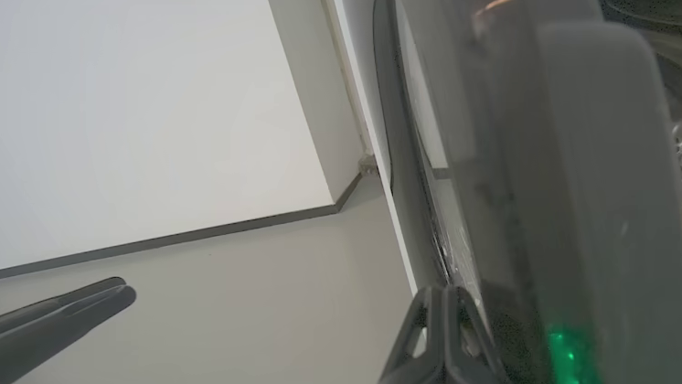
how far is it the spot at x=156, y=120 to the spot at x=48, y=186
In m, please.
0.61 m

Say whether the spot at x=156, y=120 sits closer to the lens than the spot at x=389, y=127 does. True or false?
False

Is the spot at x=10, y=364 nearer the camera than the spot at x=101, y=90, or is it the reverse?
The spot at x=10, y=364

